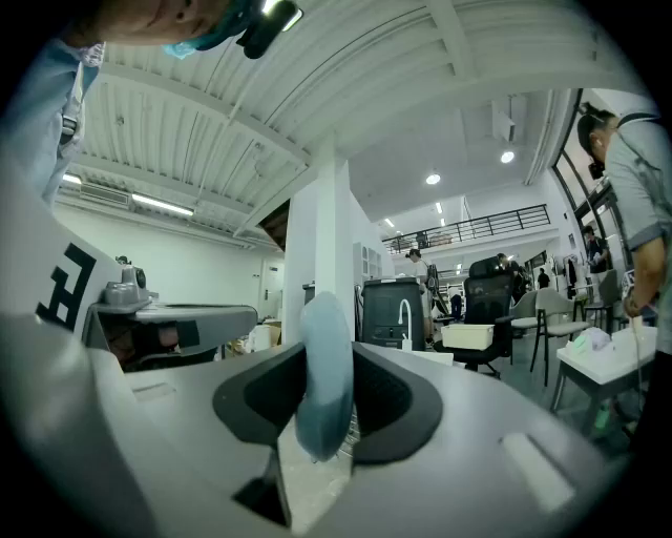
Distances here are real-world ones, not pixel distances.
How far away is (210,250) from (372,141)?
417.6 cm

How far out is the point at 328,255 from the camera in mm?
1185

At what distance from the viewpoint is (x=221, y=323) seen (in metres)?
0.11

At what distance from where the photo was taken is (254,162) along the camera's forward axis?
5.882ft

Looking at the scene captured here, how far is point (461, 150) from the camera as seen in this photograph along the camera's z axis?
3.30 meters

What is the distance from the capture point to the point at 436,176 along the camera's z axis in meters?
4.33

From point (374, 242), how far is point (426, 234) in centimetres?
349.7

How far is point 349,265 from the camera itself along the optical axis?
125.5cm

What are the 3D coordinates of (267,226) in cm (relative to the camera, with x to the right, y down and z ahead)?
(-140.4, -85.5, 322.1)

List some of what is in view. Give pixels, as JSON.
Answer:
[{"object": "soap", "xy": [322, 368]}]

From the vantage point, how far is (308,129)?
1.42m

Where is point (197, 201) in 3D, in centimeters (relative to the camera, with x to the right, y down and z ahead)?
(-216.8, -104.7, 200.3)

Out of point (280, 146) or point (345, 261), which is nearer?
point (345, 261)

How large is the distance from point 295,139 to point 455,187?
5.87 meters

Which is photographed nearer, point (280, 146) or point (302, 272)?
point (280, 146)

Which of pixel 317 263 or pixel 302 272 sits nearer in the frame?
pixel 317 263

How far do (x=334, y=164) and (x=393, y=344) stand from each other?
5.534 feet

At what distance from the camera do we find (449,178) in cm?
431.7
